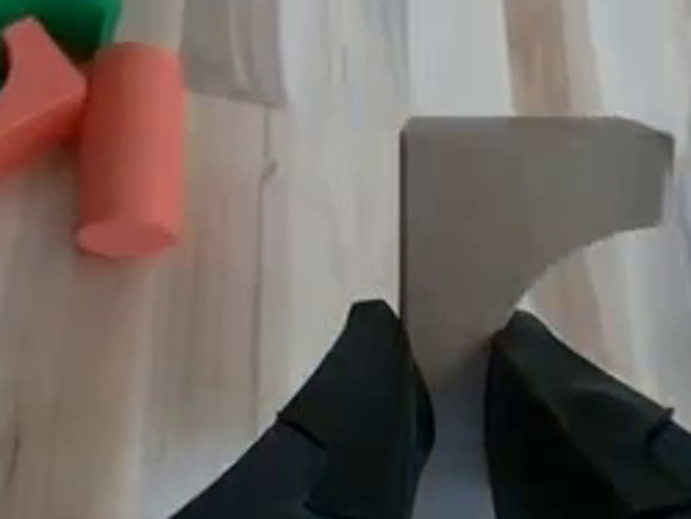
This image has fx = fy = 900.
(1) With the camera turning leftward, would whatever is at the centre of the current view leave the shot earlier or later than the tan block at pixel 528,201?
Solution: later
(2) Which side edge of the image is the red cylinder at pixel 134,148 close to, left or right?
Solution: left
(3) Would shifting the green arch at pixel 15,15 a little to the left in the picture bring it closer to the tan block at pixel 528,201 there?
Solution: no
(4) If a scanner read this picture from top to bottom, which of the green arch at pixel 15,15 or the red cylinder at pixel 134,148 would get scanned first?
Solution: the green arch
(5) If the camera fired its flash, would the tan block at pixel 528,201 catch less of that light than the green arch at pixel 15,15?
Solution: no
(6) Taking x as the pixel column, increasing rightward, which object would argmax over x return: the red cylinder at pixel 134,148 or the green arch at pixel 15,15?
Solution: the red cylinder
